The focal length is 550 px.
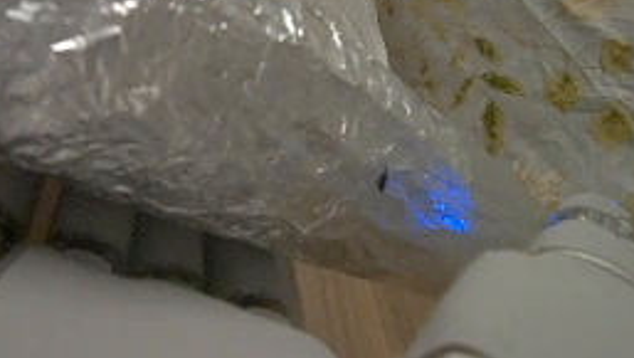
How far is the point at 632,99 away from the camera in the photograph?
46.4 cm

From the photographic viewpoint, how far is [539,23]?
52.4cm

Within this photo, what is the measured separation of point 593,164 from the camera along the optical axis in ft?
1.558

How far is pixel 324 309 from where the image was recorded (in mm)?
331

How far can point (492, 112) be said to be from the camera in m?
0.542

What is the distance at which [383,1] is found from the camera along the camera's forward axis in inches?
26.44

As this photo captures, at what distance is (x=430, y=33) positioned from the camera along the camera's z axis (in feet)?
2.008
